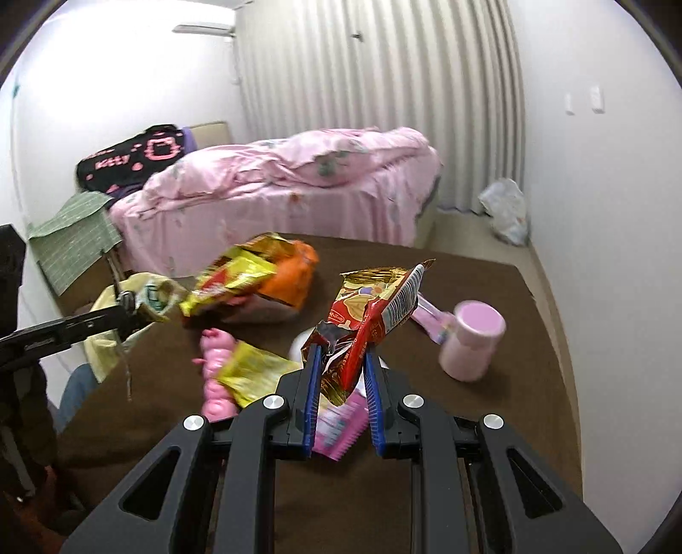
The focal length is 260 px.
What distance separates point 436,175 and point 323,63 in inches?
63.41

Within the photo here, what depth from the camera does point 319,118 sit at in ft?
7.028

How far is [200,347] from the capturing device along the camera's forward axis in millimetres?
277

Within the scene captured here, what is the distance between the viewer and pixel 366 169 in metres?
0.597

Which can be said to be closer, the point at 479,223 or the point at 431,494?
the point at 431,494

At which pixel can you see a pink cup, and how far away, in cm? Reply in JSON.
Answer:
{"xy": [469, 341], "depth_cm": 21.5}

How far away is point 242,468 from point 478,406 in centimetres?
23.6

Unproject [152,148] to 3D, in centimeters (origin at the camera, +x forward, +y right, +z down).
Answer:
(149.6, -153.0, -112.3)

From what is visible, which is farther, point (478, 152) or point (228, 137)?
point (228, 137)

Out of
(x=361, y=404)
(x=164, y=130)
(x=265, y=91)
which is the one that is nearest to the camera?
(x=361, y=404)

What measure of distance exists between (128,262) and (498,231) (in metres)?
2.559

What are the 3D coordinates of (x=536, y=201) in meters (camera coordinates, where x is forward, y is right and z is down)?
(1.293, 1.258, -0.556)

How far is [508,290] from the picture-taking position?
0.366 metres

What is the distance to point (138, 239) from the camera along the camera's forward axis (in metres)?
1.151

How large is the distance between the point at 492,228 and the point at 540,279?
1.937ft

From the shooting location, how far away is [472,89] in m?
1.450

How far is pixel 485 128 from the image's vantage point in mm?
1592

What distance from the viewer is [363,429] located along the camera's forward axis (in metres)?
0.200

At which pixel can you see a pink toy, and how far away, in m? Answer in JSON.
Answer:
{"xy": [215, 384], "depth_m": 0.209}
